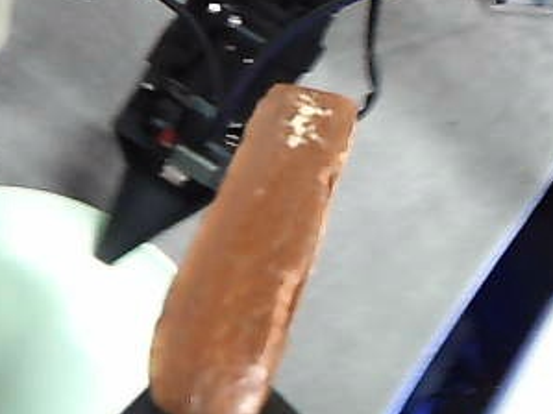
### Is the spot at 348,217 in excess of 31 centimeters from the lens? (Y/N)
Y

